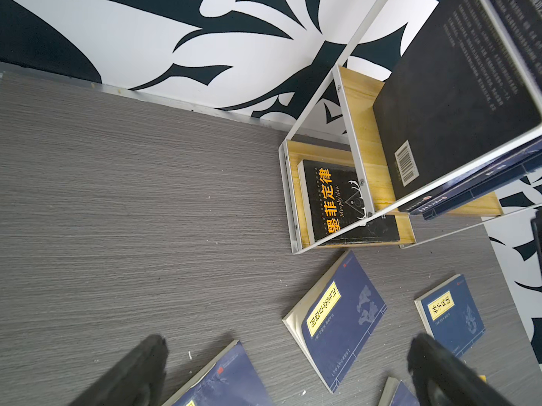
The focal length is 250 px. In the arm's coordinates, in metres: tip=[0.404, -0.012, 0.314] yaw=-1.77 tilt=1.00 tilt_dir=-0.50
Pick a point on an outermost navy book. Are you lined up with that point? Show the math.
Outermost navy book: at (331, 323)
Spot straight below the gripper: (189, 346)
Offset right in the picture ≈ 0.221 m
Offset up in the picture ≈ 0.030 m
Picture right, in the arm's axes = (cos(yaw), sin(yaw)) = (cos(-1.77), sin(-1.77)) = (-0.198, -0.980)
Picture up, in the arm's axes = (-sin(yaw), cos(yaw)) = (0.980, -0.198)
Move = offset right × picture right + offset up × picture up = 0.221 × (-0.198, -0.980) + 0.030 × (0.980, -0.198) = (-0.014, -0.223) m
New position = tip + move = (0.404, -0.012) + (-0.014, -0.223) = (0.390, -0.235) m
Length of the move = √((-0.014)² + (-0.223)²) = 0.223 m
Lined up (within 0.02 m)? 0.223 ≥ 0.02, so no
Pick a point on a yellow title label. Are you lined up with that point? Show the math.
Yellow title label: at (331, 296)
Spot straight below the gripper: (189, 346)
Offset right in the picture ≈ 0.221 m
Offset up in the picture ≈ 0.070 m
Picture right, in the arm's axes = (cos(yaw), sin(yaw)) = (cos(-1.77), sin(-1.77)) = (-0.198, -0.980)
Picture up, in the arm's axes = (-sin(yaw), cos(yaw)) = (0.980, -0.198)
Move = offset right × picture right + offset up × picture up = 0.221 × (-0.198, -0.980) + 0.070 × (0.980, -0.198) = (0.025, -0.230) m
New position = tip + move = (0.404, -0.012) + (0.025, -0.230) = (0.429, -0.242) m
Length of the move = √(0.025² + (-0.230)²) = 0.231 m
Lined up (within 0.02 m)? 0.231 ≥ 0.02, so no
